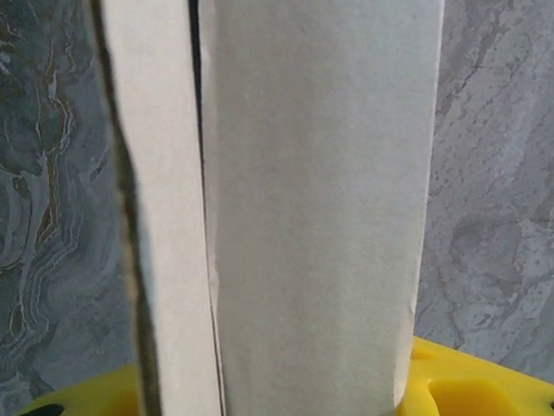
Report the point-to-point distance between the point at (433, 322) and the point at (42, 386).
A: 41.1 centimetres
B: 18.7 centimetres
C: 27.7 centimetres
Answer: B
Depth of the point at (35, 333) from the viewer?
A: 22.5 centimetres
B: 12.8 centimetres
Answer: A
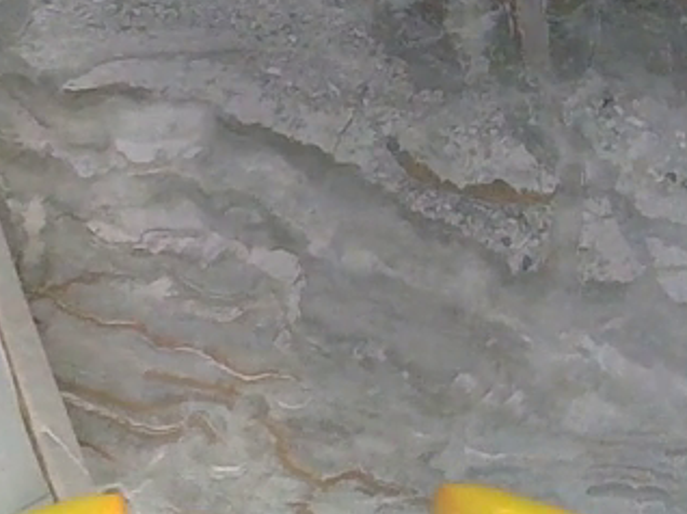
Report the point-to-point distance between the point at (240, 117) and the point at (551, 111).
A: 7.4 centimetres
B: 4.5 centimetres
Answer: A
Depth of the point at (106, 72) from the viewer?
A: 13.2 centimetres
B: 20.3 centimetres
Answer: B
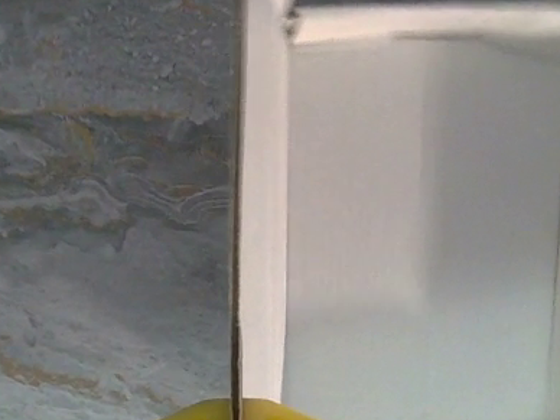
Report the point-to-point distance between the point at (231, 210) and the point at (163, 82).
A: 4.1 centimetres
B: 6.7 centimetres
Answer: B
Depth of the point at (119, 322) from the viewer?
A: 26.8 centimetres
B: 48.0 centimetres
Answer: A
